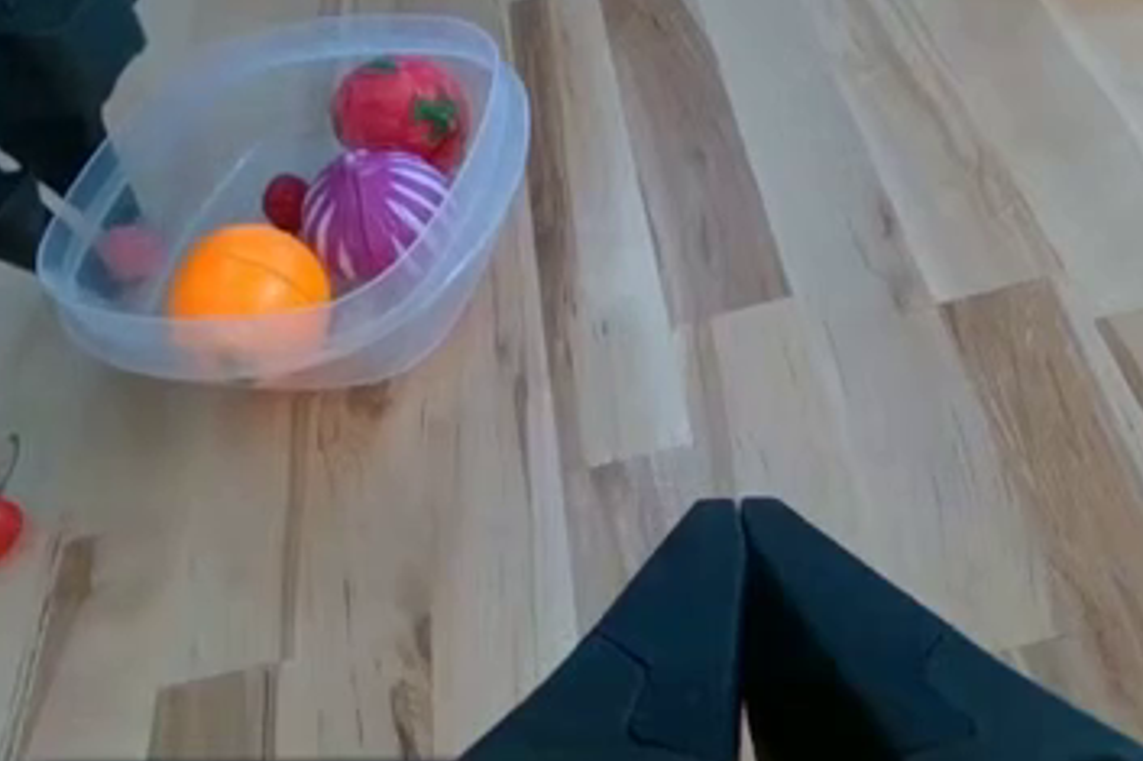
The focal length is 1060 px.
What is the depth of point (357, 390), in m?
0.38
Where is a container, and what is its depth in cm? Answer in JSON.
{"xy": [228, 131], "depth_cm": 44.4}
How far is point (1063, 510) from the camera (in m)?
0.30
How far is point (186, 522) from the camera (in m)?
0.35
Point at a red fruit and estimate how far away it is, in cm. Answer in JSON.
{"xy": [403, 111], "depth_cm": 39.7}
